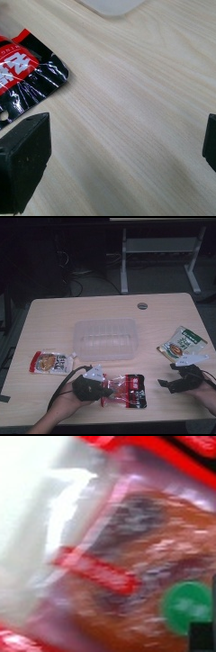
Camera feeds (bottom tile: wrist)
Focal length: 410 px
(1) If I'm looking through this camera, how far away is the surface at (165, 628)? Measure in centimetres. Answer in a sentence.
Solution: The surface at (165, 628) sits 11.9 centimetres from the camera.
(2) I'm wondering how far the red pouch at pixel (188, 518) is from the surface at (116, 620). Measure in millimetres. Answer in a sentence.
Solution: A string stretched from the surface at (116, 620) to the red pouch at pixel (188, 518) would measure 41 millimetres.
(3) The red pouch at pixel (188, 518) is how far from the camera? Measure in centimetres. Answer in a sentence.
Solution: In camera coordinates, the red pouch at pixel (188, 518) has a depth of 13.7 centimetres.
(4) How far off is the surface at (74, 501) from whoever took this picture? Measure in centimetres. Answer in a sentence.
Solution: From the viewpoint of this photo, the surface at (74, 501) is 17.1 centimetres away.
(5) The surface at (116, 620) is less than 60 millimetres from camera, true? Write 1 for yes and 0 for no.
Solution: 0
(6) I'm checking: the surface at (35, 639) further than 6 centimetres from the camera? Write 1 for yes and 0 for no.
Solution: 1
